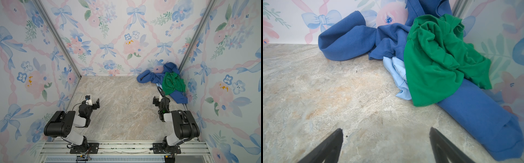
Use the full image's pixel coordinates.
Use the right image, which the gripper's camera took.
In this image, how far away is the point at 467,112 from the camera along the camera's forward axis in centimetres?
17.1

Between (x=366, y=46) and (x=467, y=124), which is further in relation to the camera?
(x=366, y=46)

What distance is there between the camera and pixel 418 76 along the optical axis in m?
0.198

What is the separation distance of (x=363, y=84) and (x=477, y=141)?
0.260m

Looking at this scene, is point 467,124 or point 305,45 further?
point 305,45

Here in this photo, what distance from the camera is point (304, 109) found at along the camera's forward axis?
0.195 meters

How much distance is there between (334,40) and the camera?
29.3 centimetres

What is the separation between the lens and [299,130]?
16.8 cm

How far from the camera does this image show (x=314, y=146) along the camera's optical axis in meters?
0.154

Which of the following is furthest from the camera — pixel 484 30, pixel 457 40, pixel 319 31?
pixel 319 31

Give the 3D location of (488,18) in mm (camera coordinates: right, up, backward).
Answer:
(288, 168, -265)

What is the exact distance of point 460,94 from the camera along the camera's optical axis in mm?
187

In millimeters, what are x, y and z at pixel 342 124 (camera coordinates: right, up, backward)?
(-89, -80, -178)

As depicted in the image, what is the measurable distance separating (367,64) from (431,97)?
0.690ft

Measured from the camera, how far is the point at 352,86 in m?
0.241

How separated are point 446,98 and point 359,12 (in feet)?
1.156

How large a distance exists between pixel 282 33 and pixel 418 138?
1.909 ft
